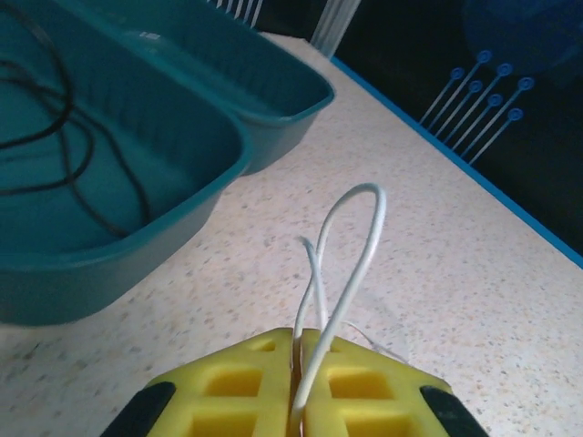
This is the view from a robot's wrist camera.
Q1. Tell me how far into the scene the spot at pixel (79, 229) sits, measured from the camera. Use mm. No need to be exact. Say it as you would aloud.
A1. one hundred ninety-four millimetres

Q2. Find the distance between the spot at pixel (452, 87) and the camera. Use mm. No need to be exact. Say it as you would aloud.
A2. five hundred seventy millimetres

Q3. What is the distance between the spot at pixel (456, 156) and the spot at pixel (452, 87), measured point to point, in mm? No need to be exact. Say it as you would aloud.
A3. one hundred ten millimetres

